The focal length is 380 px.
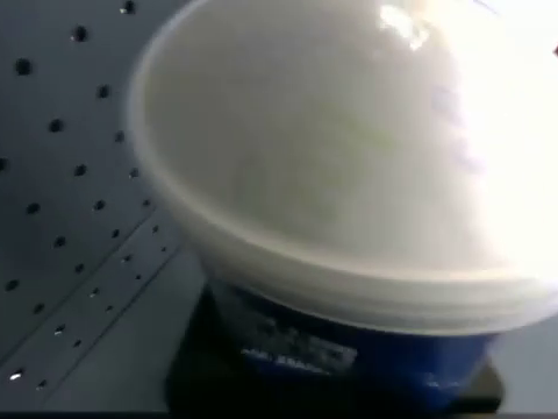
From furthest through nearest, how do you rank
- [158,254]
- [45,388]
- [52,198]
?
[158,254] → [45,388] → [52,198]

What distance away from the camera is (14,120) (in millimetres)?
135

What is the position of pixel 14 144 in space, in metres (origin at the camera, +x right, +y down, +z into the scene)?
(-0.096, -0.023, 0.139)

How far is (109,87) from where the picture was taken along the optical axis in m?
0.165

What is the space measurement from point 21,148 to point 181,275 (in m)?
0.138

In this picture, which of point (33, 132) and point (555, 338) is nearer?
point (33, 132)

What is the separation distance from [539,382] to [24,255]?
27.7cm

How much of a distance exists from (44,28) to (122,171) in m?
0.076

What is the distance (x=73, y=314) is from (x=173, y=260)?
7.4cm

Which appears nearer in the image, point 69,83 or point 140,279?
point 69,83

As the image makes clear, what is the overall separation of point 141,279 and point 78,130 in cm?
11.4

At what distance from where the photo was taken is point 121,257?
22.0 cm

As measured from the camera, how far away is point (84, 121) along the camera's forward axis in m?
0.161

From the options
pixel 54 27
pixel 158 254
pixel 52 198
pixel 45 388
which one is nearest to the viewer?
pixel 54 27

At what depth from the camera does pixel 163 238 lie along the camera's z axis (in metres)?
0.251

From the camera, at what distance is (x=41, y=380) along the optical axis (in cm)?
20.3

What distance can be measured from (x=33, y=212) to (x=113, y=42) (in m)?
0.078

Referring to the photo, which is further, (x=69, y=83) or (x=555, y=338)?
(x=555, y=338)

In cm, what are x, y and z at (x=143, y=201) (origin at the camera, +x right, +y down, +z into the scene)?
(-7.8, -0.4, 21.9)

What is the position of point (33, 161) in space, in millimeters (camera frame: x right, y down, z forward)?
(-95, -19, 148)

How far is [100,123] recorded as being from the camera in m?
0.169

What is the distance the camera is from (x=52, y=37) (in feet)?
0.442

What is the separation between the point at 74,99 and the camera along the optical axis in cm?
15.2
